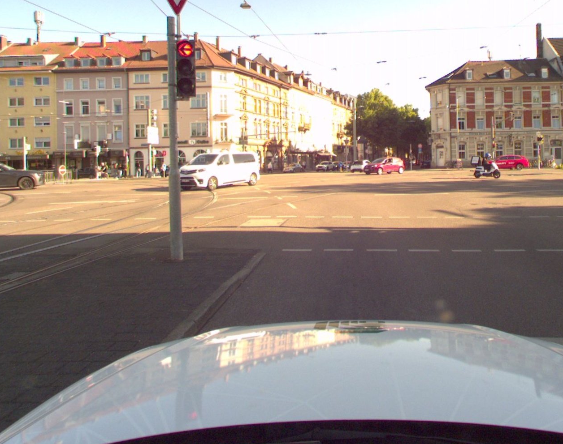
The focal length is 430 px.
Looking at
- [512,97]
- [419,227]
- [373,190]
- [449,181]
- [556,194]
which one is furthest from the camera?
[512,97]

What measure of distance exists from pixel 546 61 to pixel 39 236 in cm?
6489

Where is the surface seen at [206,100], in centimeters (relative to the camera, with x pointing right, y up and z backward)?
(-969, 1611, -5835)

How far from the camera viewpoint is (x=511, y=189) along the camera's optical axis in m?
16.8

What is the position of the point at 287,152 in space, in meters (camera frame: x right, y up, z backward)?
(1.42, 12.03, -75.95)

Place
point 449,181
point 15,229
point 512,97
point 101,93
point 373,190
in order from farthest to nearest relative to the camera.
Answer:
point 101,93
point 512,97
point 449,181
point 373,190
point 15,229

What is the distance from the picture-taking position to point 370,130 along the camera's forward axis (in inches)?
2552

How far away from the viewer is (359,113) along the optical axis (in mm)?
66229

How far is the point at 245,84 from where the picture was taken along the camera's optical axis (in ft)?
204

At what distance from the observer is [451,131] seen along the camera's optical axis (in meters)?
53.5

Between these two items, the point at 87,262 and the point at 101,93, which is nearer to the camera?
the point at 87,262

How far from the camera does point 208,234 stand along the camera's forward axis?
29.0 ft

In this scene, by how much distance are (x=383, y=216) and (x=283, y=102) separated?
65.7 metres

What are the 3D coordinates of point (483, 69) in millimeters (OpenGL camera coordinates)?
(27837, 20453, -54035)

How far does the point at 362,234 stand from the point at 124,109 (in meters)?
58.6

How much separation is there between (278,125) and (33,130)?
34.1 m

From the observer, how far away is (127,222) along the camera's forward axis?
11.1 metres

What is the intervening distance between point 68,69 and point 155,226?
59.9 meters

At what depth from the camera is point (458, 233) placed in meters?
8.25

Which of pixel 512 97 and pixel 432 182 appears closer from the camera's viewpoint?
pixel 432 182

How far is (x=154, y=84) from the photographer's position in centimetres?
5925

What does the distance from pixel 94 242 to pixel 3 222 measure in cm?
515

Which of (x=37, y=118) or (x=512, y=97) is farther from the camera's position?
(x=37, y=118)
